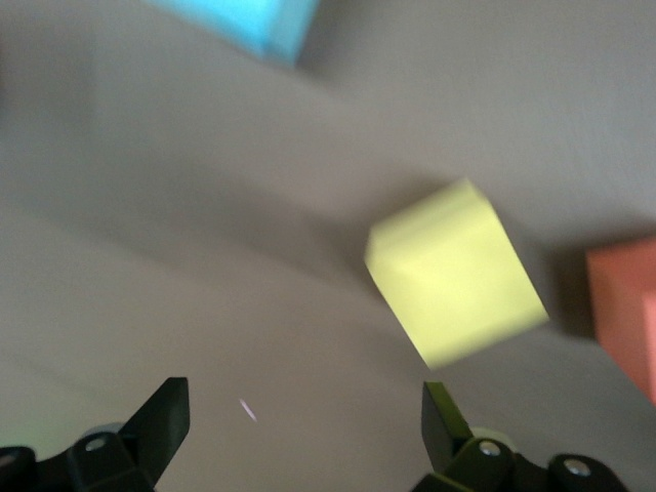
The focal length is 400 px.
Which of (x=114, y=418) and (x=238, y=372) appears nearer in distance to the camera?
(x=238, y=372)

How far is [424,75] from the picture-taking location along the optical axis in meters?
0.21

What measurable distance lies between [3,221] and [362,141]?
0.877ft

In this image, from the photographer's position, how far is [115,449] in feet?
0.34

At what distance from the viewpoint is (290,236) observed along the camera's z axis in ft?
0.84

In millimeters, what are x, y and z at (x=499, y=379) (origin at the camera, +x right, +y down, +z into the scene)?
(114, 88, 267)

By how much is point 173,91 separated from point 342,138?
0.346 feet

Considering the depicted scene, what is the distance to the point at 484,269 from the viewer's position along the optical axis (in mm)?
181

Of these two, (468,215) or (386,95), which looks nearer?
(468,215)

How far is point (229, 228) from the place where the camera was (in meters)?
0.26

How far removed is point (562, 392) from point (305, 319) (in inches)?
7.02

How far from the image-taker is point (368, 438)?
0.991 ft

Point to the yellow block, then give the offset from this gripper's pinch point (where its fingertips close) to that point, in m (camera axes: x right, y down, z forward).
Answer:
(457, 272), offset (0.069, -0.052, 0.020)

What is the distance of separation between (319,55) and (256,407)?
252 millimetres

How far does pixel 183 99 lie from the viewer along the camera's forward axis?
0.776 ft

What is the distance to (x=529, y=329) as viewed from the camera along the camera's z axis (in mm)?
252

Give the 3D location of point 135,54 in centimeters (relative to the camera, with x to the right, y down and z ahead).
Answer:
(-11.5, -11.5, 23.2)

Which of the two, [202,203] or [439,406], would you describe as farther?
[202,203]
